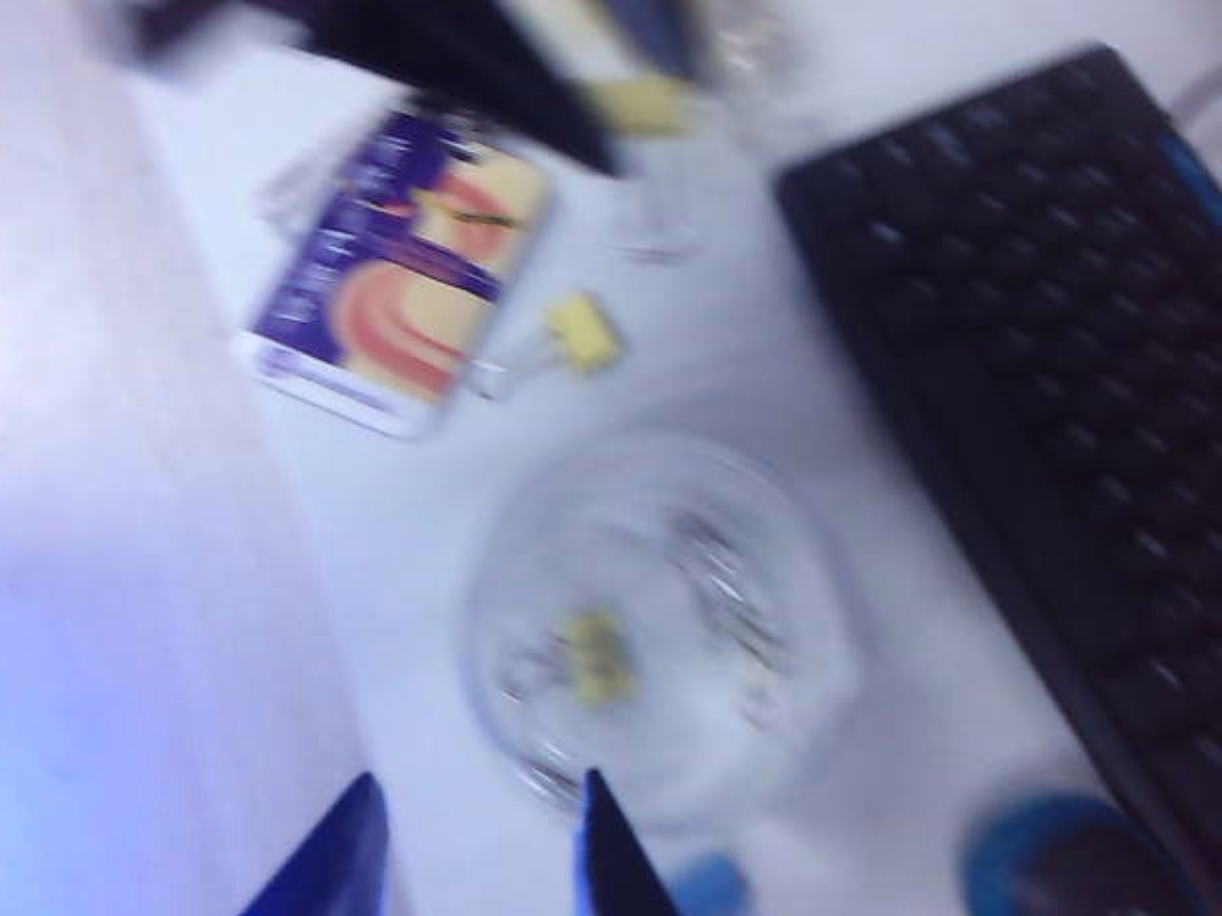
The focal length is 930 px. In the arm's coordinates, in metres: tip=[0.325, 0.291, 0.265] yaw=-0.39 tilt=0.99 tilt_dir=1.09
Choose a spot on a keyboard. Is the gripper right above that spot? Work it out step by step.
Keyboard: pixel (1013, 249)
Going straight down, the gripper lands at: (461, 824)
Offset right in the image ≈ 0.175 m
Offset up in the image ≈ 0.184 m
Image right, in the arm's axes = (cos(yaw), sin(yaw)) = (cos(-0.39), sin(-0.39)) = (0.925, -0.380)
Image up, in the arm's axes = (-sin(yaw), cos(yaw)) = (0.380, 0.925)
Move = offset right × image right + offset up × image up = 0.175 × (0.925, -0.380) + 0.184 × (0.380, 0.925) = (0.232, 0.104) m
New position = tip + move = (0.325, 0.291) + (0.232, 0.104) = (0.557, 0.395) m
Length of the move = √(0.232² + 0.104²) = 0.254 m
Lined up (within 0.02 m)? 0.254 ≥ 0.02, so no
